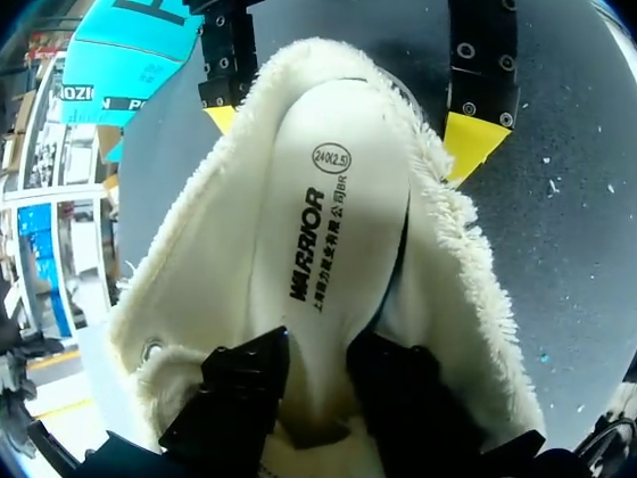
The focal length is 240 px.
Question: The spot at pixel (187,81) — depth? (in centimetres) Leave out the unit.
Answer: 18.7

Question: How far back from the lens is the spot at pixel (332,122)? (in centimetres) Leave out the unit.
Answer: 9.4

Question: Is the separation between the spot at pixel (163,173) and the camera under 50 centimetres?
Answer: Yes.

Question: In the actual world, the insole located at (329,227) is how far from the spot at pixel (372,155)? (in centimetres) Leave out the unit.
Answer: 3.5

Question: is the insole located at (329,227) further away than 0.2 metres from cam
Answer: No.

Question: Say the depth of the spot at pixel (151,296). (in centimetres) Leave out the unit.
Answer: 6.7

